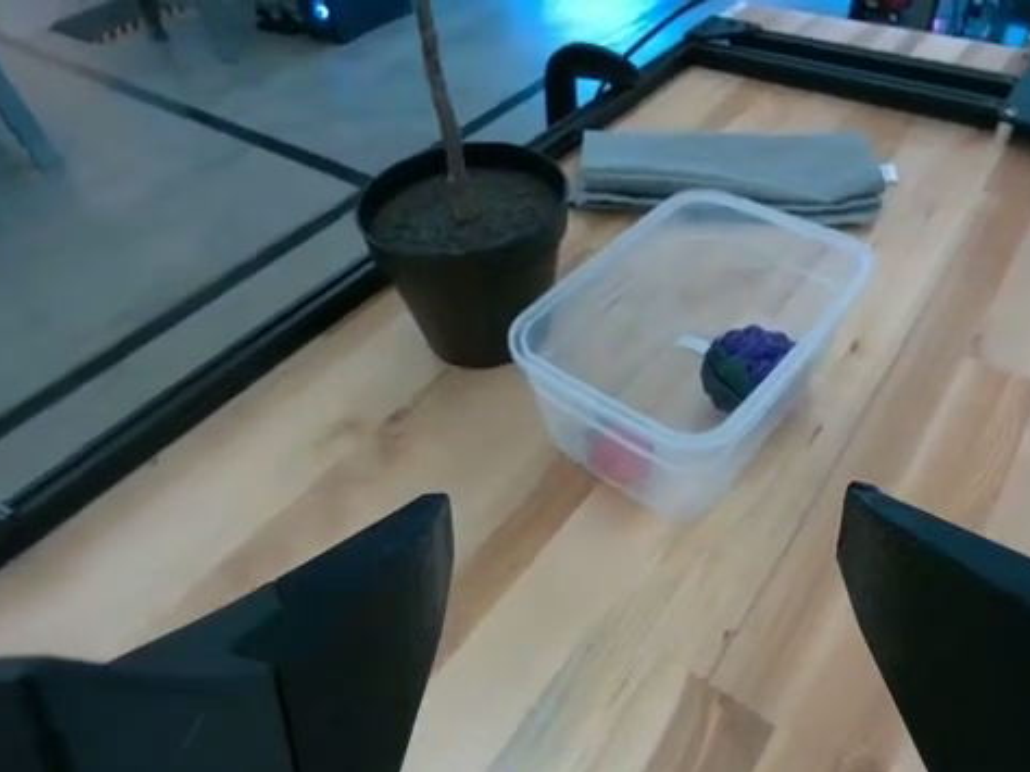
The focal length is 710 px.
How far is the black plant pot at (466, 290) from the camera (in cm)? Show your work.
True span ≈ 10.1 cm
Edge pixels: (372, 255), (557, 255)
Apparent span = 557 - 372 = 185 px
Distance from the camera = focal length · true span / apparent span = 710 · 10.1 / 185 = 38.8 cm
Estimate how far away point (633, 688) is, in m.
0.301
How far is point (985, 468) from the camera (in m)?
0.367
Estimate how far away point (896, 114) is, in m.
0.637
